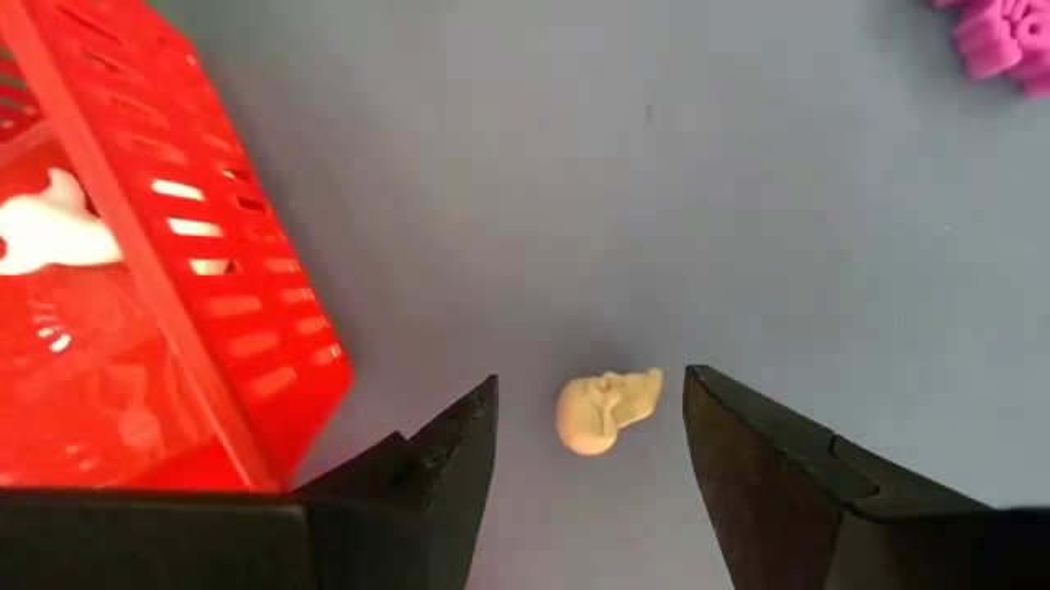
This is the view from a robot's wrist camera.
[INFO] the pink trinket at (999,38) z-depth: 9.3 cm
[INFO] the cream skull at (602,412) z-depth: 11.0 cm
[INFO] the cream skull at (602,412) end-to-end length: 2.2 cm
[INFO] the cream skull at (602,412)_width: 1.4 cm
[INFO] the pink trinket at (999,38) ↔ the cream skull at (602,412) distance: 9.9 cm
